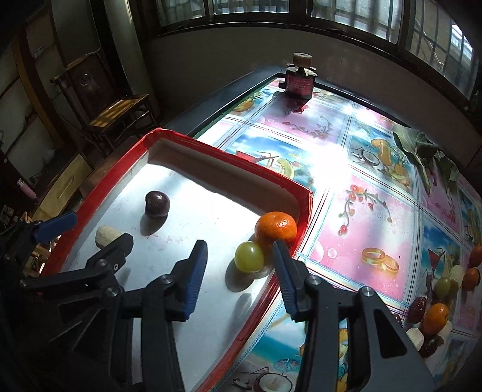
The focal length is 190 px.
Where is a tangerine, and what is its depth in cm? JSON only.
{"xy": [275, 225], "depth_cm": 14.0}
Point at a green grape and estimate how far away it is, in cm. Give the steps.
Position in the image: (248, 256)
Opposite edges: (234, 257), (263, 257)
Apparent size = 263 - 234 = 29 px
True size ≈ 2.3 cm
Depth = focal length × true size / apparent size = 190 × 2.3 / 29 = 15.1 cm
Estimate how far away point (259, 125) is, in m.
0.261
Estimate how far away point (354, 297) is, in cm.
6.4
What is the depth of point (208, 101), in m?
0.304
